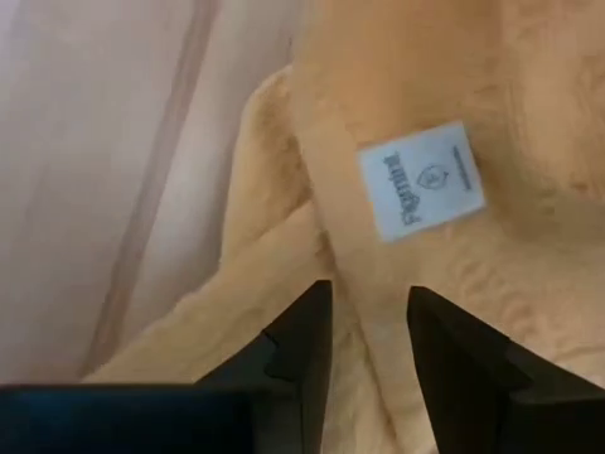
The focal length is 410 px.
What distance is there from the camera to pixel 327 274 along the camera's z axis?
0.379 feet

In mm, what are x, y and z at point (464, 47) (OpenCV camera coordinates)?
(50, -55, 122)

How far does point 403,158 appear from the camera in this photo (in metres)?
0.121

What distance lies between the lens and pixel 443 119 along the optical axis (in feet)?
0.400

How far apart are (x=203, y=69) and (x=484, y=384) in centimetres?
11.2

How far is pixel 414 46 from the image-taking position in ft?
0.399

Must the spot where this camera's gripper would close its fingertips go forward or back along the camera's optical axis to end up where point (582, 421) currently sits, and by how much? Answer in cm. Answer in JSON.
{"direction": "back", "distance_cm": 6.7}

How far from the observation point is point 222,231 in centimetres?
12.7

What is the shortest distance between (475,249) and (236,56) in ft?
0.312

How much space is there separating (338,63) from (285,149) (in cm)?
3.0

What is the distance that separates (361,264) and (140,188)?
65 millimetres

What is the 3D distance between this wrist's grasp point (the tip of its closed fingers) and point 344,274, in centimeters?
1.2

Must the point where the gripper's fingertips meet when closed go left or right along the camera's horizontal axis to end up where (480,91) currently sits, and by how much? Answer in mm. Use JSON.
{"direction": "right", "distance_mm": 36}

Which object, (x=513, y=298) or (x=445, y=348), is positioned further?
(x=513, y=298)

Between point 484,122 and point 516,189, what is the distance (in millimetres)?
23

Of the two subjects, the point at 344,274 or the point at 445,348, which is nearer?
the point at 445,348

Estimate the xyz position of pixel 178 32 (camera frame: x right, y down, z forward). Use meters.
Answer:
(-0.036, -0.057, 0.121)

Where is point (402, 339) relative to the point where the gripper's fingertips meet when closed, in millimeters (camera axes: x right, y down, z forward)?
(10, 13, 6)

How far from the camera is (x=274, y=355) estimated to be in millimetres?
66

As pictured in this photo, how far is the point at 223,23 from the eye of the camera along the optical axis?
5.01 inches

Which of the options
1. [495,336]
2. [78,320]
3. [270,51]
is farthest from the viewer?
[270,51]

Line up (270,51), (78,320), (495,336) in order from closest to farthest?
(495,336) → (78,320) → (270,51)

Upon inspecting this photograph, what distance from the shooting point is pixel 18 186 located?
104 millimetres

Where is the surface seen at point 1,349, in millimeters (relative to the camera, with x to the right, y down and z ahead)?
(-72, 30, 103)

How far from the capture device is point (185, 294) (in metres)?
0.122

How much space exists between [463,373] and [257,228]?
6.8 cm
